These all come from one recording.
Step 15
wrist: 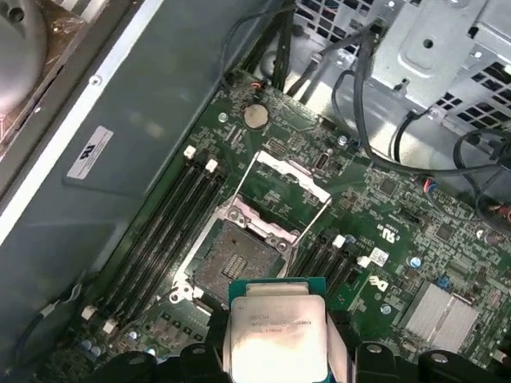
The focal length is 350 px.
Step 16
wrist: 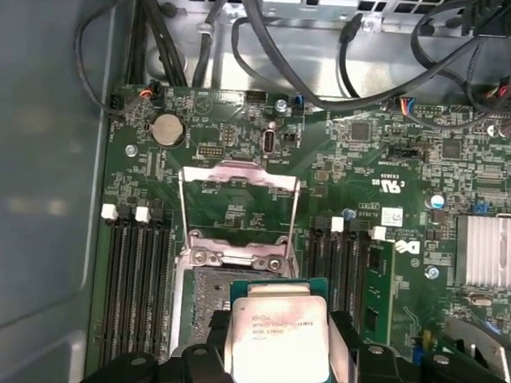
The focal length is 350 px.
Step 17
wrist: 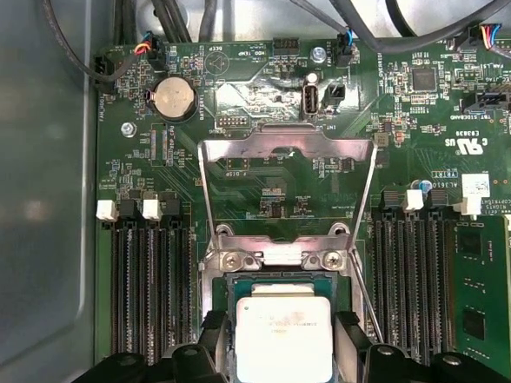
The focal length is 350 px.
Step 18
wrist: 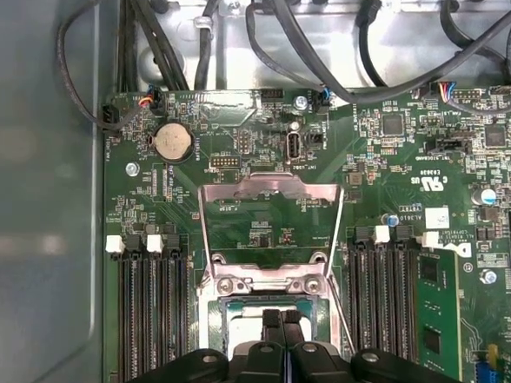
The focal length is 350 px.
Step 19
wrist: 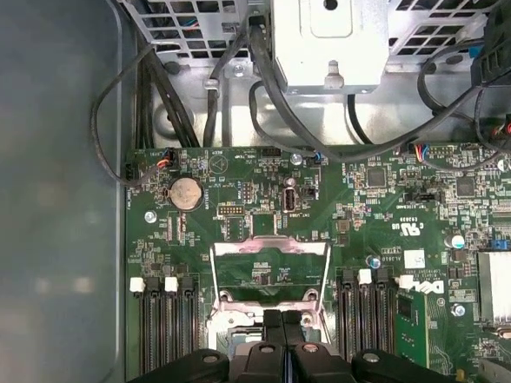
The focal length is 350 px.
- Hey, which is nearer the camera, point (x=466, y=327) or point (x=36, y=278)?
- point (x=36, y=278)
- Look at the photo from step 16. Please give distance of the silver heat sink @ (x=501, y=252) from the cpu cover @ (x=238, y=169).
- 164 millimetres
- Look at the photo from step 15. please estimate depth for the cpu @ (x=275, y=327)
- 151 millimetres
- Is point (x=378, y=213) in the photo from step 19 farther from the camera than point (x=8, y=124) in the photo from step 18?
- yes
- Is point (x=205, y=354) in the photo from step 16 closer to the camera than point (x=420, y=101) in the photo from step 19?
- yes
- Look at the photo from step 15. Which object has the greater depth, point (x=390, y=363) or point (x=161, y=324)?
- point (x=161, y=324)
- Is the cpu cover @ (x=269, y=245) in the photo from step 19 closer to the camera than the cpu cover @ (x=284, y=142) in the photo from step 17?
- no
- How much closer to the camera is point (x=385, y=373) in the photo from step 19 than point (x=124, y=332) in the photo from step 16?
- 120 millimetres
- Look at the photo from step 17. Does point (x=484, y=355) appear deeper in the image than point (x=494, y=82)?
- no
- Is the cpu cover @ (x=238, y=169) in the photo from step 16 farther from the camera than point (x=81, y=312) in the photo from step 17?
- yes
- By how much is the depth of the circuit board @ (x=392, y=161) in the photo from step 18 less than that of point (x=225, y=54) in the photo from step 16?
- 50 millimetres
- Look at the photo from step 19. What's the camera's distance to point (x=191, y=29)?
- 198 millimetres
